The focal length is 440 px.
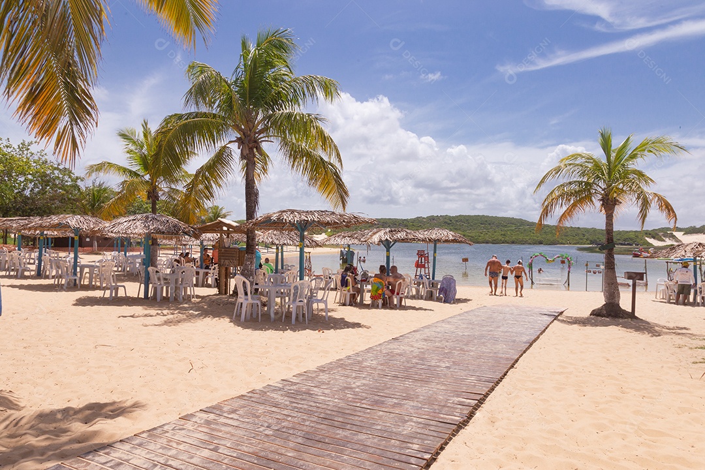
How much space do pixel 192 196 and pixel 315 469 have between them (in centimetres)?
988

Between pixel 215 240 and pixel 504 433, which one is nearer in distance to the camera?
pixel 504 433

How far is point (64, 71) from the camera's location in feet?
13.6

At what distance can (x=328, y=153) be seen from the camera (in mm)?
11031

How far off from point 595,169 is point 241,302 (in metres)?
8.81

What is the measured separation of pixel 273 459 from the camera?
3.04 m

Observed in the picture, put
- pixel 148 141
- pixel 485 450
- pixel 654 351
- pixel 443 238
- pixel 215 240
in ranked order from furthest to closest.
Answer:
pixel 215 240
pixel 148 141
pixel 443 238
pixel 654 351
pixel 485 450

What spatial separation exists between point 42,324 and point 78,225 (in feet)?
23.4

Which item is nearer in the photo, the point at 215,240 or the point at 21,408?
the point at 21,408

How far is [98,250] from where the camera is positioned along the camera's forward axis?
37.3 m

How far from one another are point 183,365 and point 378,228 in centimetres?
979

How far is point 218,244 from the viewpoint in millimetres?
17297

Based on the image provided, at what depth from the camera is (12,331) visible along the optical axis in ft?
23.1

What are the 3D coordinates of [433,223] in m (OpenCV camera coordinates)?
(11.05, -1.57, 60.81)

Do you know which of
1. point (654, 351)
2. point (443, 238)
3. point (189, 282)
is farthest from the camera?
point (443, 238)

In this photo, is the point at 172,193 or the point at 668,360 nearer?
the point at 668,360

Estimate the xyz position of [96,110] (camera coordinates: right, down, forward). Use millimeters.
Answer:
(-2589, -1257, 4484)

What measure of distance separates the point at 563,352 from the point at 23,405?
6.88 m

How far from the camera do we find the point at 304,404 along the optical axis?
4.11 m

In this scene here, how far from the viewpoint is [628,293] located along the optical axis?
19.0m

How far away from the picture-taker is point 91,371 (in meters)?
5.12

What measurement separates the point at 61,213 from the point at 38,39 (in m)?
31.6

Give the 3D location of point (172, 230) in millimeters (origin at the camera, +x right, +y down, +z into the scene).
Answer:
(-4673, -110, 11531)
